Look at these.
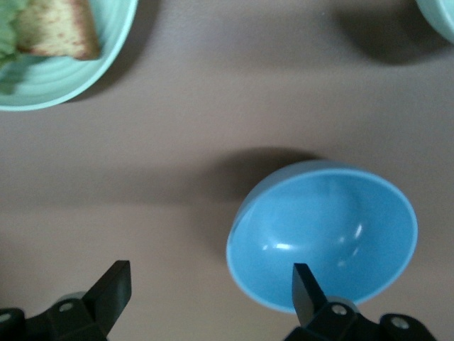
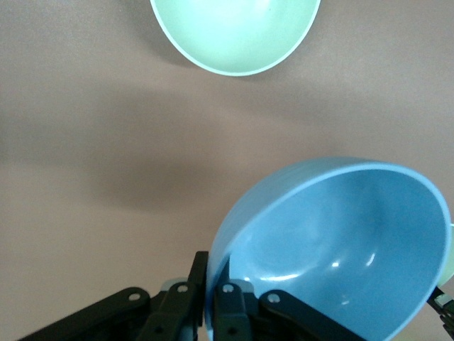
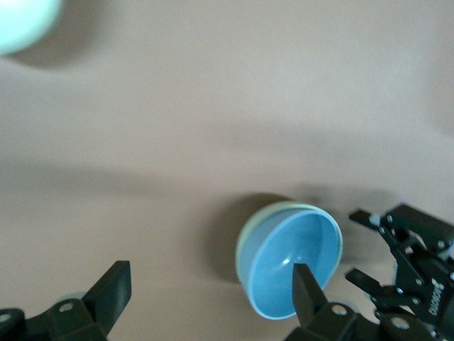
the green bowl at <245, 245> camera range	315 millimeters.
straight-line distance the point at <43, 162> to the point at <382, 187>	429 millimeters.
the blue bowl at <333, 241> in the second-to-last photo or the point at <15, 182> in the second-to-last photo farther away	The point at <15, 182> in the second-to-last photo.
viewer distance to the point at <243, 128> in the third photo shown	326 millimeters.
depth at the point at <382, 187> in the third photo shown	387 millimeters.
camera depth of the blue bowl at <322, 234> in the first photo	246 millimeters.
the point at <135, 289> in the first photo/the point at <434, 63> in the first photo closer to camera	The point at <434, 63> in the first photo.
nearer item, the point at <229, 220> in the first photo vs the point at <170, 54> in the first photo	The point at <170, 54> in the first photo.
